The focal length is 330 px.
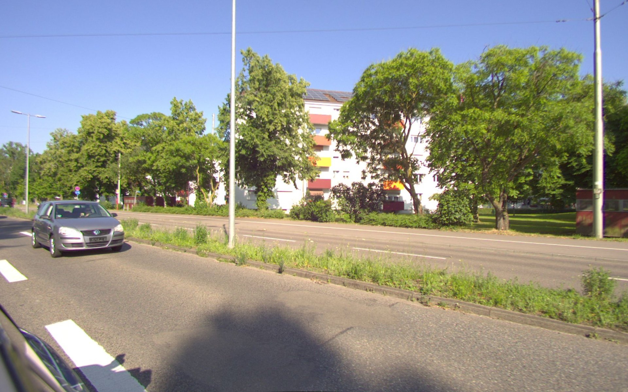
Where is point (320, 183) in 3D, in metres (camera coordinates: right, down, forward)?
(1.37, -1.42, 40.94)

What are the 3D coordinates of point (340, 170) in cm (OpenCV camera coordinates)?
(403, -315, 4252)

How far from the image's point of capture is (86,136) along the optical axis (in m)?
60.2

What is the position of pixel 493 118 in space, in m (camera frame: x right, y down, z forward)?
(8.50, -3.42, 15.05)

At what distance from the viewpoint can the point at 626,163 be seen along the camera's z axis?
825 inches

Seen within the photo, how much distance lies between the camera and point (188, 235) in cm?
1043

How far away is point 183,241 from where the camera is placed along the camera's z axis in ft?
31.5

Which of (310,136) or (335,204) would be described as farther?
(310,136)

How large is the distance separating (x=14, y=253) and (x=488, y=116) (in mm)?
17181

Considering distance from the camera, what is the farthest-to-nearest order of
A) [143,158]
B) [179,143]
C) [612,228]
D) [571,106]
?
[143,158]
[179,143]
[612,228]
[571,106]

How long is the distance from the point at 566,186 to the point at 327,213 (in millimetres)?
18584

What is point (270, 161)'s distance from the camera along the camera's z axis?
26.9 metres

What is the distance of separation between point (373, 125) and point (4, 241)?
19.6m

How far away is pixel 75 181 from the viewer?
5491cm

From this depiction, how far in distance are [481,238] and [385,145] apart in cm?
1273

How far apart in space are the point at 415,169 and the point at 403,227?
4142mm

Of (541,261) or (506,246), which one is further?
(506,246)

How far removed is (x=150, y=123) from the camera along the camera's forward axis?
3809cm

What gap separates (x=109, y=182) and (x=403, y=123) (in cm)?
5790

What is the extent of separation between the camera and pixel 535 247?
10.4m

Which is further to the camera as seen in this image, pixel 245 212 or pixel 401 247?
pixel 245 212

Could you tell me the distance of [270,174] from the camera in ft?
88.8

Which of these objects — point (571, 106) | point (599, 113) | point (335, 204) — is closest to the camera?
point (571, 106)
